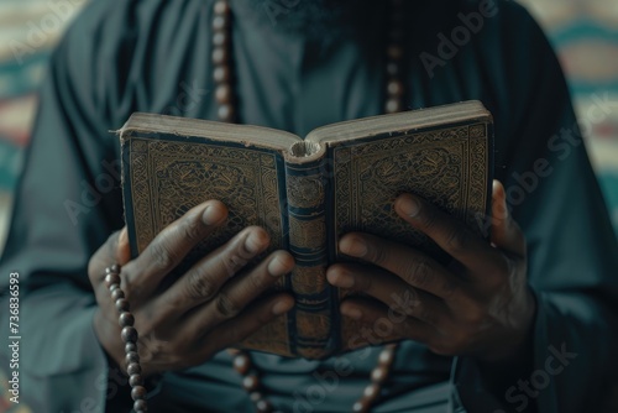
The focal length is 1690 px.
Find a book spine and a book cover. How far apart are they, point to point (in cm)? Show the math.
Book spine: at (310, 259), depth ~ 113.8 cm
Book cover: at (309, 194), depth ~ 109.7 cm
Offset in the image plane ~ 4.3 cm
Depth offset = 113.8 - 109.7 = 4.1 cm
Total distance = sqrt(offset in the image plane**2 + depth offset**2) = sqrt(4.3**2 + 4.1**2) = 5.9 cm
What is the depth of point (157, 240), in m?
1.149
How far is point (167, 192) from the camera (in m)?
1.146
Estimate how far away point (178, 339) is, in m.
1.206
